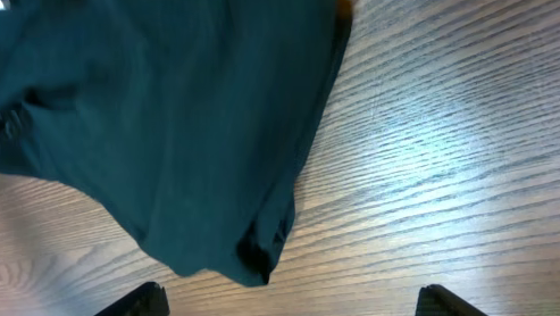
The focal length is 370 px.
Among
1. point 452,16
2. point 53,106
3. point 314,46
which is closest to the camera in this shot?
point 452,16

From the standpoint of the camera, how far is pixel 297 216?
0.235 metres

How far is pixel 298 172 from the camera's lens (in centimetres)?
21.0

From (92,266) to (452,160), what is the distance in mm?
351

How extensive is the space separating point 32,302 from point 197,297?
0.304 meters

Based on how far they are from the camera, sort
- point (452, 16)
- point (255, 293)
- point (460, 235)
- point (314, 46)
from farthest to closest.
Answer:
point (255, 293), point (460, 235), point (314, 46), point (452, 16)

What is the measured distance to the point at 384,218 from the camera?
0.699 ft

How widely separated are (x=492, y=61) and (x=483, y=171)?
5.5 cm

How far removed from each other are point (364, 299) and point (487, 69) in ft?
0.600

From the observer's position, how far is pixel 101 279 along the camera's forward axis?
0.380 metres

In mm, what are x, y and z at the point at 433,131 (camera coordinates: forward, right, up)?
(172, 73, 13)

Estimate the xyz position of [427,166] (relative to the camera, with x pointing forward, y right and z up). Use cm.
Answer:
(18.4, 7.5, -0.4)

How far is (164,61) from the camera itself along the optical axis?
189mm

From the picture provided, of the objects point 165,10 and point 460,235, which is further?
point 460,235

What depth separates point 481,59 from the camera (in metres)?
0.147

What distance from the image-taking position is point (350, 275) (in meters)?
0.252

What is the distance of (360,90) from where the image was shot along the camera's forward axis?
0.172 metres

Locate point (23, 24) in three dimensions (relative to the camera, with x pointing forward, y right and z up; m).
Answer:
(0.210, -0.143, 0.074)

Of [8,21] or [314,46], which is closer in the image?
[314,46]

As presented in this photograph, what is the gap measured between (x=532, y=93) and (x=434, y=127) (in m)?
0.041

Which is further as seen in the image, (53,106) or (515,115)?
(53,106)

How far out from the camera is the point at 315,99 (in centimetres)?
17.8

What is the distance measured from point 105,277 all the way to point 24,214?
0.317ft
